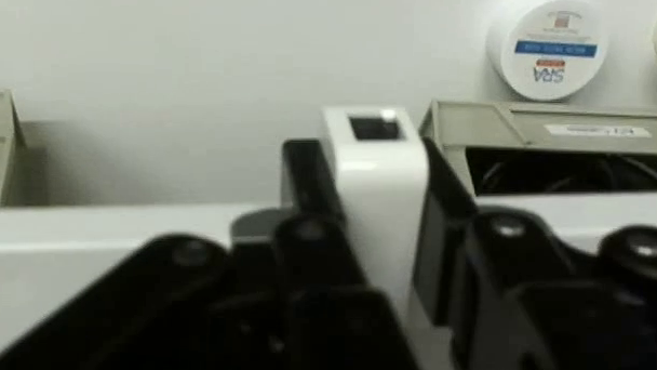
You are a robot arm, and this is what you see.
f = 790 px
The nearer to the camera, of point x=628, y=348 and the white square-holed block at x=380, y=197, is point x=628, y=348.
